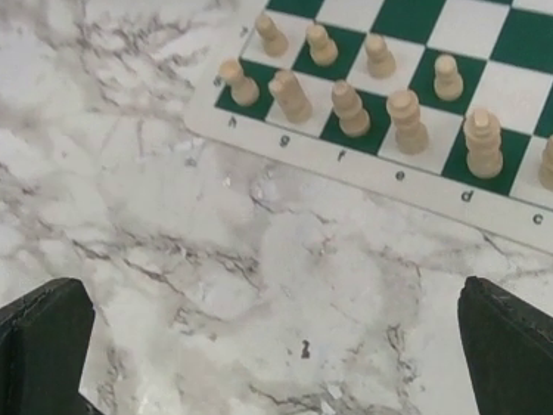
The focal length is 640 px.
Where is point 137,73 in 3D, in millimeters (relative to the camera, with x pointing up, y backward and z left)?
(90, -434, 93)

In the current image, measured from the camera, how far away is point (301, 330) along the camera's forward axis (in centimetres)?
33.8

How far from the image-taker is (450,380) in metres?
0.307

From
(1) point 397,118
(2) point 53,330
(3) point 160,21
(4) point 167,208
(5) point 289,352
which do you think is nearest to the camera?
(2) point 53,330

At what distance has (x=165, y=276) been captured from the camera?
0.376m

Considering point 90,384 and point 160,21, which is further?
point 160,21

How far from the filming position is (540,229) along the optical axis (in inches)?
12.41

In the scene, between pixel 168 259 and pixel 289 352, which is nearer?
pixel 289 352

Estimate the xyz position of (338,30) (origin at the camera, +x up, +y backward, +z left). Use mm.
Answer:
(109, -394, -38)

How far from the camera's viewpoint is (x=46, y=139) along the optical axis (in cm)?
44.1

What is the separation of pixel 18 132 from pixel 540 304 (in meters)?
0.355

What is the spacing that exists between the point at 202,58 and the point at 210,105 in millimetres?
38

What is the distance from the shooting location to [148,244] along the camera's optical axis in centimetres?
38.7

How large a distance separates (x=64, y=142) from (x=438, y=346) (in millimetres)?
278

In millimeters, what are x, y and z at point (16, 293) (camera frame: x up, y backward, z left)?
(-54, -405, 163)

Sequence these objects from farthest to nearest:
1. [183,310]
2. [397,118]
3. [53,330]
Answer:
1. [183,310]
2. [397,118]
3. [53,330]

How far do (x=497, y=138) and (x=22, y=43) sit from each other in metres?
0.356

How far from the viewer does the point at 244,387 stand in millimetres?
338

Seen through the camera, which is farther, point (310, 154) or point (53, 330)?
point (310, 154)

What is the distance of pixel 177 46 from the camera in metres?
0.432

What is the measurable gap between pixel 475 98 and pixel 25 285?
294 mm

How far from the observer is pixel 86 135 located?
431 millimetres
